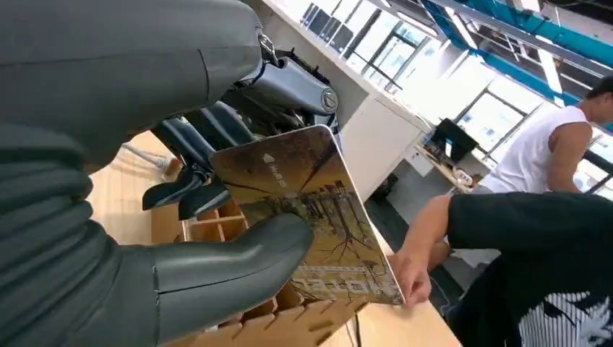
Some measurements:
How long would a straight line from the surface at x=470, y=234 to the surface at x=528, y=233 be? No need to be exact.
10 centimetres
